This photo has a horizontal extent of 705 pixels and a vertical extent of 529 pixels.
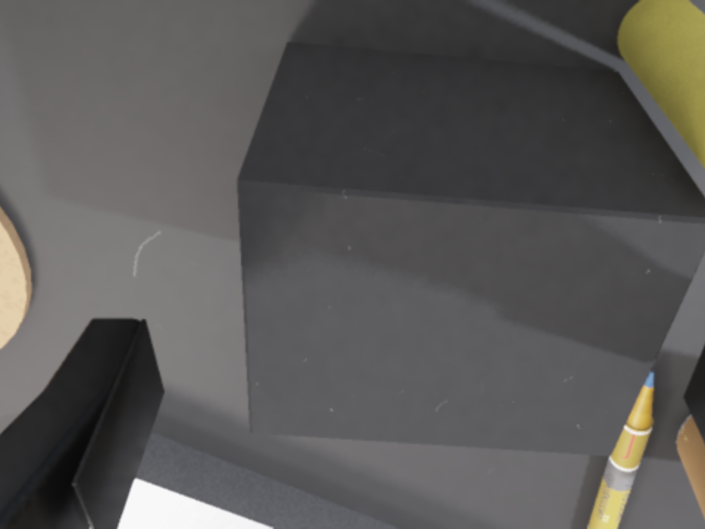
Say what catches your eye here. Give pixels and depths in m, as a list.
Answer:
- marker (624, 462): 0.254 m
- box (458, 250): 0.124 m

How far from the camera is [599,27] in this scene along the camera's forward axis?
0.168 meters

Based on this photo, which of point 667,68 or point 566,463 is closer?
point 667,68

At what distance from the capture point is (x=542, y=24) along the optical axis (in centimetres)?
16.8

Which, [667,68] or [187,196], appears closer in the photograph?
[667,68]

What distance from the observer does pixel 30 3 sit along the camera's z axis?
173 millimetres

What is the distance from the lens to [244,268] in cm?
12.9

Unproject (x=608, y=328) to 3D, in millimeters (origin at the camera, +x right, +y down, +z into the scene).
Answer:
(51, 13, 134)

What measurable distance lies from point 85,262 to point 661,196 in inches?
6.81

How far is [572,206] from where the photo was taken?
119 millimetres

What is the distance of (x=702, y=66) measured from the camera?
128 millimetres

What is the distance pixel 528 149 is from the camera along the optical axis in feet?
0.443

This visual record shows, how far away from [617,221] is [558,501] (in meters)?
0.207

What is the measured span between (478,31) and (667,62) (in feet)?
0.161

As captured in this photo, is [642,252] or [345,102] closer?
[642,252]

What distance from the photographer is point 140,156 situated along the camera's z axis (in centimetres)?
19.7

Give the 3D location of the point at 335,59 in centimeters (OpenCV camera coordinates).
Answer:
(-0.4, -5.0, 16.6)

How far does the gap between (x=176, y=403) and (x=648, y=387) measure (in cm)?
17.2
